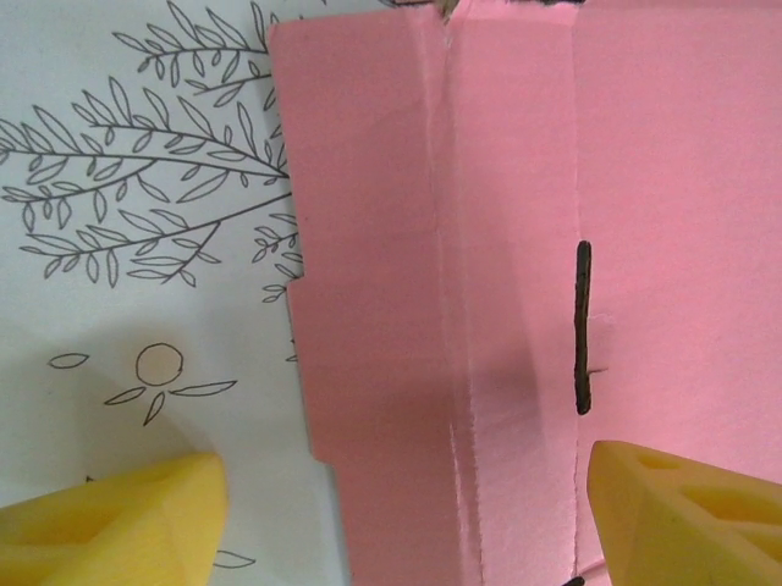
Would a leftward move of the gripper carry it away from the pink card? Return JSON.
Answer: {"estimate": true}
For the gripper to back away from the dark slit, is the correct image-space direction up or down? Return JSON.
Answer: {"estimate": "down"}
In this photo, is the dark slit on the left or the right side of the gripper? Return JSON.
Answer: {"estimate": "right"}
